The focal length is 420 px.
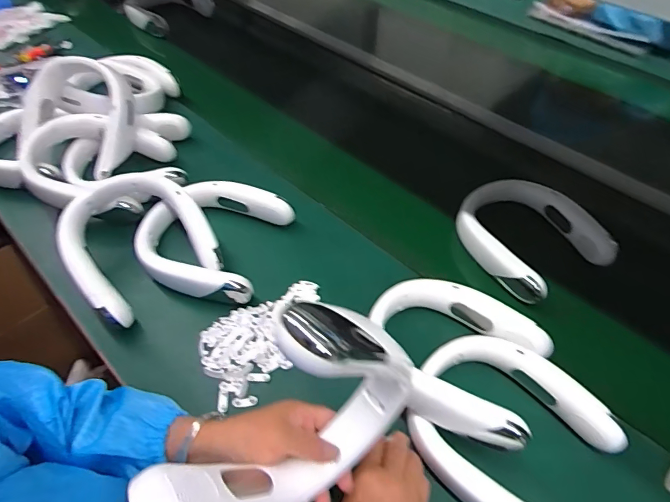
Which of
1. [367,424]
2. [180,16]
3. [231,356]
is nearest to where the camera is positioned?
[367,424]

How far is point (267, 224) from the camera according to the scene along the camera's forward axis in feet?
2.269

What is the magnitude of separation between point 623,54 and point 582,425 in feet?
3.666

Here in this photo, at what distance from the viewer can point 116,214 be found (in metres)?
0.619

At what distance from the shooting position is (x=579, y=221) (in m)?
0.689

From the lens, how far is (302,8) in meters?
1.525

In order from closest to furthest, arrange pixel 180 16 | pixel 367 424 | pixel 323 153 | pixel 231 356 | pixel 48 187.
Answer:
1. pixel 367 424
2. pixel 231 356
3. pixel 48 187
4. pixel 323 153
5. pixel 180 16

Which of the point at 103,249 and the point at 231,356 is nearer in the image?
the point at 231,356

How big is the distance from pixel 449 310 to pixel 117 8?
1.185 metres

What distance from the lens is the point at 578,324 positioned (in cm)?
60.9

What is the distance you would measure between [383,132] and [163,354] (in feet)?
5.583

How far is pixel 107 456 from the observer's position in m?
0.351

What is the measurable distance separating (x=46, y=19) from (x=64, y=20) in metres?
0.034

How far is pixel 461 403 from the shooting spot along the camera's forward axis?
428 millimetres

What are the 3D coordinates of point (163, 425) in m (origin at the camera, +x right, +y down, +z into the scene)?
(-0.158, 0.160, 0.384)

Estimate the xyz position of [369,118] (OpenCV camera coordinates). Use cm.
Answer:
(16.6, -63.8, 200.2)

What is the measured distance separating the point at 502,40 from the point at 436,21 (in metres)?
0.226

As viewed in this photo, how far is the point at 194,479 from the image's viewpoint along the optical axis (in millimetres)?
281

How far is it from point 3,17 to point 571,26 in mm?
1433

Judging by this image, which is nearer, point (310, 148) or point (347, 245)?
point (347, 245)

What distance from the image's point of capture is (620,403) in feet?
1.820

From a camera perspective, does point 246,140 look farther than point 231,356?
Yes

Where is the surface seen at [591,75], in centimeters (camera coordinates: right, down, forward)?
(77.1, -52.6, 125.2)
